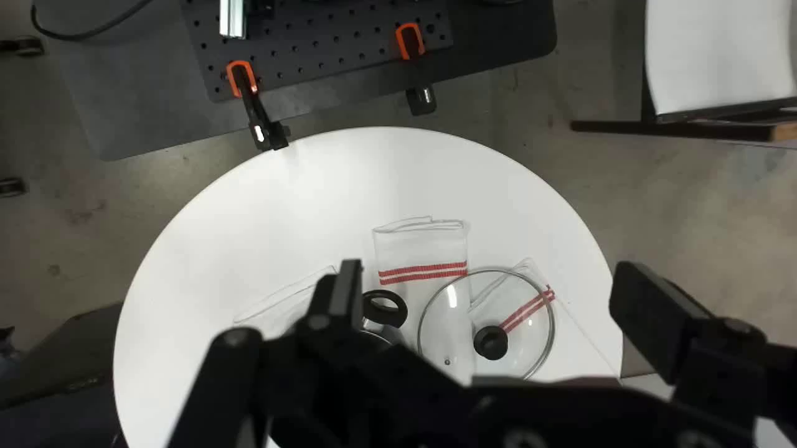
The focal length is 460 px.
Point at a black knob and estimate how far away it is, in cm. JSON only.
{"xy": [490, 341], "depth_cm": 78.0}
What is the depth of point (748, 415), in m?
0.081
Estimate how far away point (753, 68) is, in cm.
107.1
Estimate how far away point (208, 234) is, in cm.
73.5
